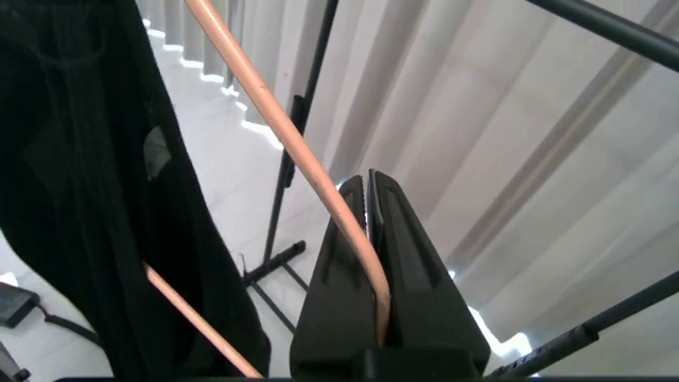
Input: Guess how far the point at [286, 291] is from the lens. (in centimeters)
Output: 128.8
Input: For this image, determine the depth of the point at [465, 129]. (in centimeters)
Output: 98.2
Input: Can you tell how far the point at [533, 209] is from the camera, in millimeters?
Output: 940
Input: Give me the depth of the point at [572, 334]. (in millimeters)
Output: 572
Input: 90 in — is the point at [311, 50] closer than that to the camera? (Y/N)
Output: Y.
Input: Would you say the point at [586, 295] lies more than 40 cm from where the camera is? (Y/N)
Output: Y.
